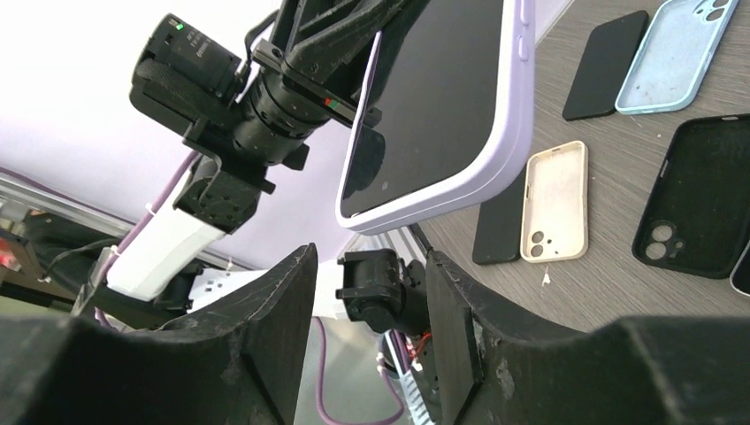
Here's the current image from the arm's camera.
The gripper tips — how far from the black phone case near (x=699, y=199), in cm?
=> 34.7 cm.
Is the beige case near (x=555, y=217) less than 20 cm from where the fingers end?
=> No.
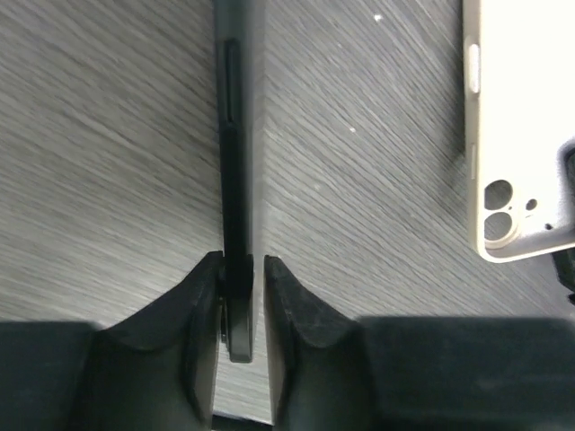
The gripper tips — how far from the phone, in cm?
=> 16.6 cm.
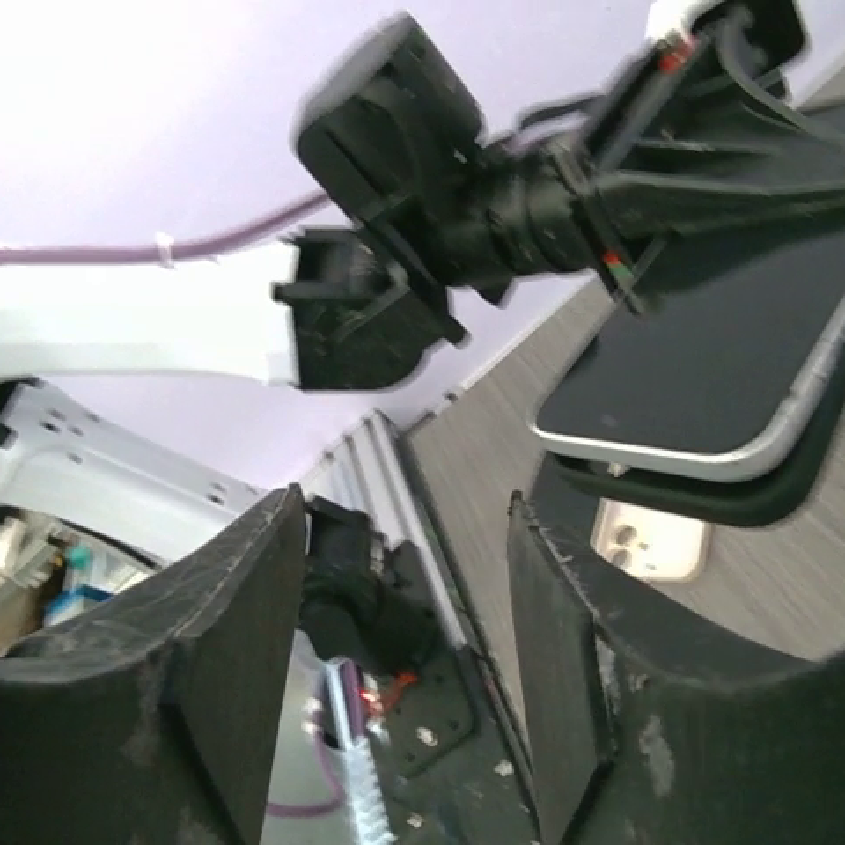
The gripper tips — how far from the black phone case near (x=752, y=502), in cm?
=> 7.8 cm.
